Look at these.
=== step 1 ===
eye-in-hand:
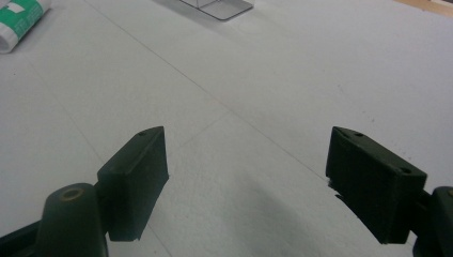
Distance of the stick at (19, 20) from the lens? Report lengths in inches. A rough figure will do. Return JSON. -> {"result_in": 9}
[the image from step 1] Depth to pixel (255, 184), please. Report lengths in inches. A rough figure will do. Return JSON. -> {"result_in": 6}
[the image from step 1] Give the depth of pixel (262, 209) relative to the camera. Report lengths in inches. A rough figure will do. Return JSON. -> {"result_in": 5}
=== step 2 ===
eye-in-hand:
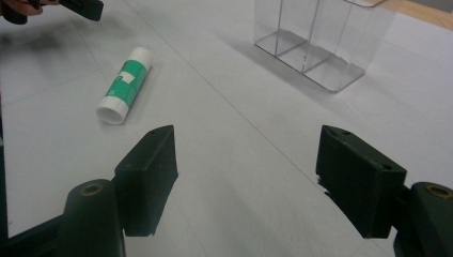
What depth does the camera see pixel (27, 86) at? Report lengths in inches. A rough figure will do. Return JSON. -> {"result_in": 11}
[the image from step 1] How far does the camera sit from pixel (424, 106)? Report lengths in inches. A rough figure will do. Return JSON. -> {"result_in": 7}
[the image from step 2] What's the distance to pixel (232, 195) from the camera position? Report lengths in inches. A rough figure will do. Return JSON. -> {"result_in": 7}
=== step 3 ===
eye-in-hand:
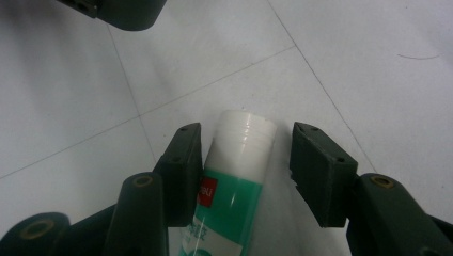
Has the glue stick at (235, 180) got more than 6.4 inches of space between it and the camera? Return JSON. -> {"result": false}
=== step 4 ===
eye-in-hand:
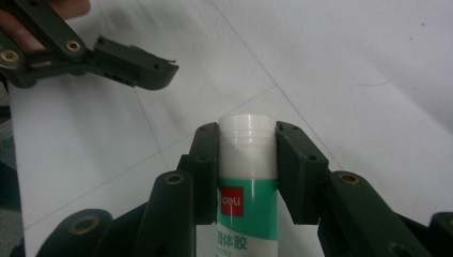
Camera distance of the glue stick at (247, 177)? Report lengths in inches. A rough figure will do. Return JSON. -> {"result_in": 3}
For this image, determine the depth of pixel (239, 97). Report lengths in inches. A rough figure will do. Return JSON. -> {"result_in": 6}
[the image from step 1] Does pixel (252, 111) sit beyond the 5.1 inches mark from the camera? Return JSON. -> {"result": true}
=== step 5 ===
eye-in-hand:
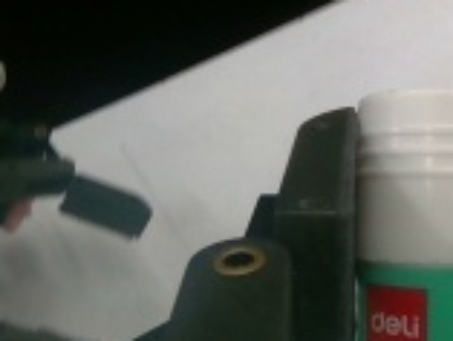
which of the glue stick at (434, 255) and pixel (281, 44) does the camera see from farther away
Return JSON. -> {"result": "pixel (281, 44)"}
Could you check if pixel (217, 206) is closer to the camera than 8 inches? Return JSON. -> {"result": false}
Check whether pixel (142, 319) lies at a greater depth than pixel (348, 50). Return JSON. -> {"result": false}
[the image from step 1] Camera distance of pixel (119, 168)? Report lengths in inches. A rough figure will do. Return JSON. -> {"result_in": 3}
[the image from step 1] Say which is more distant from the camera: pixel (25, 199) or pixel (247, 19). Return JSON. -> {"result": "pixel (247, 19)"}
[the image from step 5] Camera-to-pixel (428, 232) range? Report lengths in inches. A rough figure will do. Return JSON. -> {"result_in": 3}
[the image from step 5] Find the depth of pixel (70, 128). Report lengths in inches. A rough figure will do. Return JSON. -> {"result_in": 19}
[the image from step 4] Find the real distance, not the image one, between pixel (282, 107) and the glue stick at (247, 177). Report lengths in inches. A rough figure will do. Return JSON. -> {"result_in": 4}
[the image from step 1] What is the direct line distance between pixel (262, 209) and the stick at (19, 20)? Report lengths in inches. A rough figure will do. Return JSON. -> {"result_in": 11}
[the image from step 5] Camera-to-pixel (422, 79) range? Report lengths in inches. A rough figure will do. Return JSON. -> {"result_in": 17}
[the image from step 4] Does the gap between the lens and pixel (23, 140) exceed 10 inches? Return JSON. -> {"result": false}
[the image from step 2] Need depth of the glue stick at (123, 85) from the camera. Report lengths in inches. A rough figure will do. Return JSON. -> {"result_in": 9}
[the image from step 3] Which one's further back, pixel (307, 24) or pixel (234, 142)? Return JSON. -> {"result": "pixel (307, 24)"}
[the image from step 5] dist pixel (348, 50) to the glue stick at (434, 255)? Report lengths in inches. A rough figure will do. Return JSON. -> {"result_in": 17}
